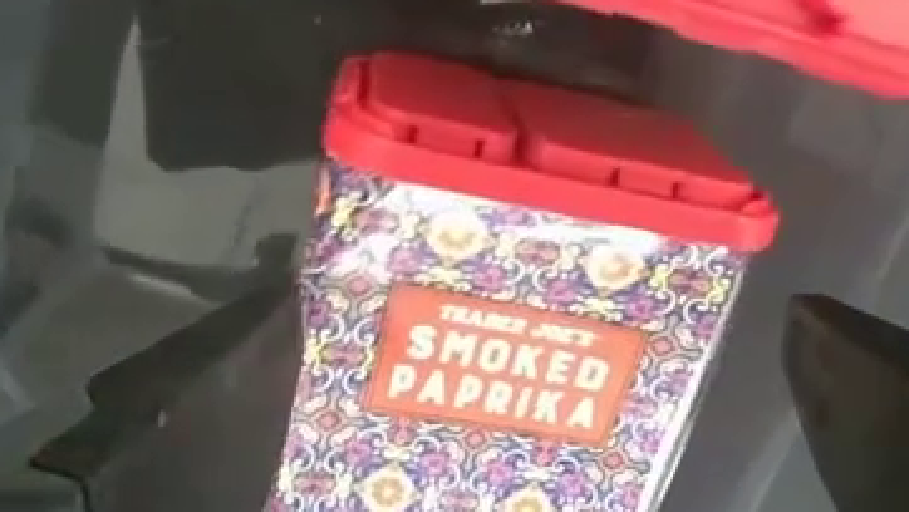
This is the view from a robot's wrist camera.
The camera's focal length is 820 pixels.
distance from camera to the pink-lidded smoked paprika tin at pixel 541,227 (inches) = 4
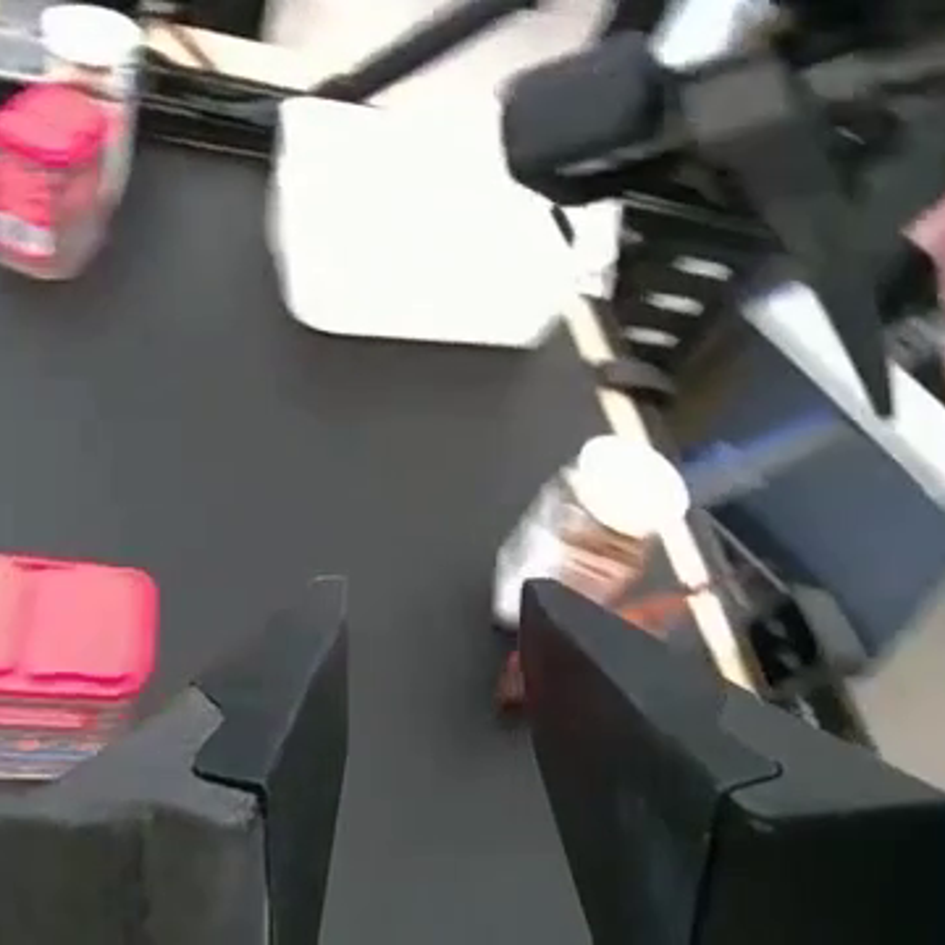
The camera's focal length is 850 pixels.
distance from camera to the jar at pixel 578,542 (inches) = 15
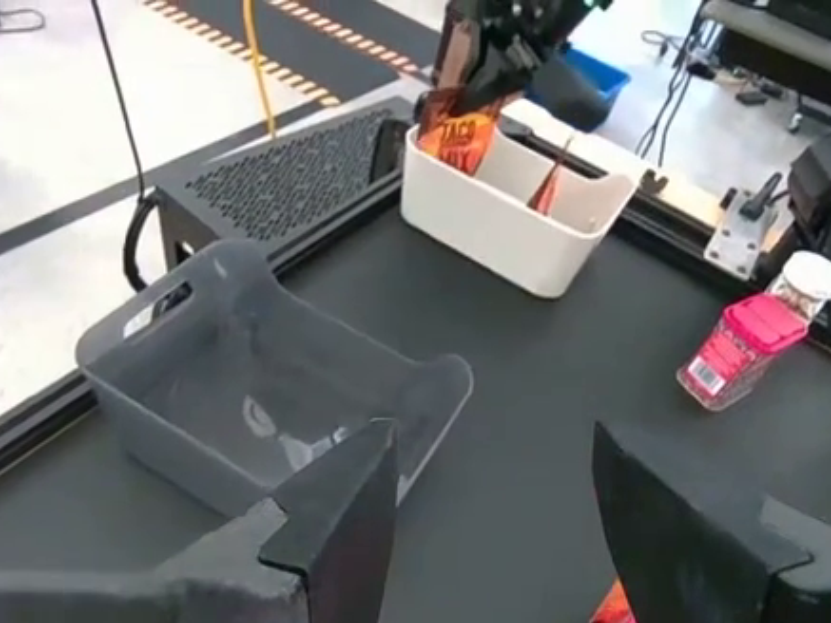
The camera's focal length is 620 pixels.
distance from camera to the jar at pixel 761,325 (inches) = 19
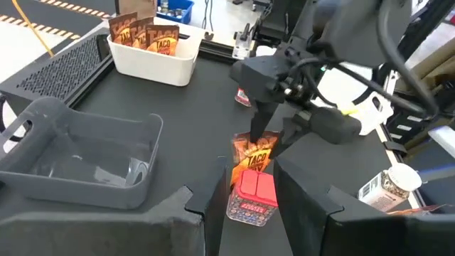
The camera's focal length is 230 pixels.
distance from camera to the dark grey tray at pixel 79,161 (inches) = 15
